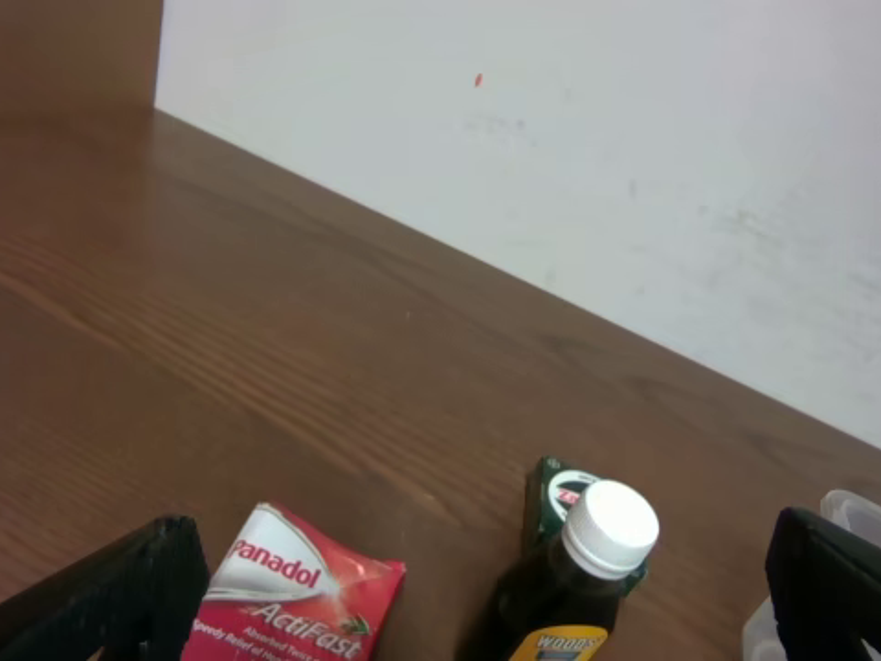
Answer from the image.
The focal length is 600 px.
[request] lateral offset of the white cap at (612,526) from the gripper fingers, in centimetres?
[reply] That's 4.8cm right.
[request] How far off are the gripper fingertips from the small dark bottle at (547,617), in centimetres?
[reply] The small dark bottle at (547,617) is 14.3cm away.
[request] How much more forward travel do the fingers need to be level with the white cap at (612,526), in centimetres?
[reply] It's 8.3cm.
